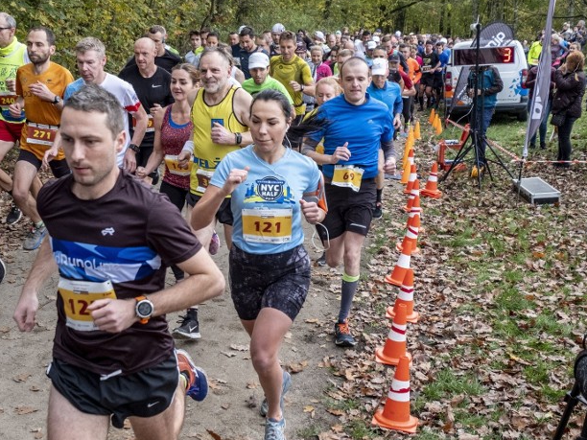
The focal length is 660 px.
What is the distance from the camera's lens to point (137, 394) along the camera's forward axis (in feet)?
9.91

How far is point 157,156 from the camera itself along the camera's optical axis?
6.58 metres

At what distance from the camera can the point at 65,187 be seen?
2979 mm

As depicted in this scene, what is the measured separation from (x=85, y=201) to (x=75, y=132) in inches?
12.3

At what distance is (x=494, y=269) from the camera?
314 inches

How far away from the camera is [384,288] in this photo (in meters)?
7.51

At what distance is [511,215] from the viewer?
10.1 m

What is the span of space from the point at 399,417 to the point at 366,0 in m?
40.3

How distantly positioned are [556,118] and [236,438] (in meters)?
10.4

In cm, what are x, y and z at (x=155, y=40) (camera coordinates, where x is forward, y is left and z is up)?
(1045, 219, 285)

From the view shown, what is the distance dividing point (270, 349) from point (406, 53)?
17.0 meters

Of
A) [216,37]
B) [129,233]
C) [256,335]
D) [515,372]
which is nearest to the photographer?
[129,233]

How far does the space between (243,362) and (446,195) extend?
693 cm

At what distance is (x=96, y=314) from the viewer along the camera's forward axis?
8.94 ft

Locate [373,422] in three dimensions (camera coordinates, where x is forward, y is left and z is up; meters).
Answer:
(4.76, -0.57, -1.44)

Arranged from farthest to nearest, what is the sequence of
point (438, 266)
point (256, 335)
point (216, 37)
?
1. point (216, 37)
2. point (438, 266)
3. point (256, 335)

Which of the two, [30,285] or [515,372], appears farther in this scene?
[515,372]

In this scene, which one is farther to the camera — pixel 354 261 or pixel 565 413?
pixel 354 261

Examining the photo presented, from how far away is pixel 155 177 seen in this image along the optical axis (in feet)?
34.6

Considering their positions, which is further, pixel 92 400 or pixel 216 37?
pixel 216 37

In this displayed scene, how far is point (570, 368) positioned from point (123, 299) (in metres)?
4.16

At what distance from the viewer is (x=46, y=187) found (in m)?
3.05

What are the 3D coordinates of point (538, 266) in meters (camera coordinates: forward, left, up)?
(8.04, -2.91, -0.55)
